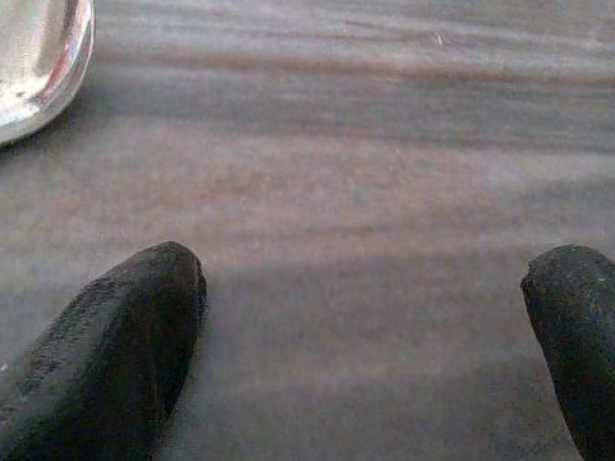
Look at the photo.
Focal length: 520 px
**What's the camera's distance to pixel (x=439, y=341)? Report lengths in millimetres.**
100 mm.

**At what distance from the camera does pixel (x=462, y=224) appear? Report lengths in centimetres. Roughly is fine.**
12 cm.

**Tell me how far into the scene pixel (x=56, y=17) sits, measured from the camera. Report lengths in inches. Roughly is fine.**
5 in.

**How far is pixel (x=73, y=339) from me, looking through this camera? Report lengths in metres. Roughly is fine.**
0.07 m.

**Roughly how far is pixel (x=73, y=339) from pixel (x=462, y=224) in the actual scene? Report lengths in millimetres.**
90 mm.

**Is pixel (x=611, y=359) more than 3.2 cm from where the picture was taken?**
Yes.

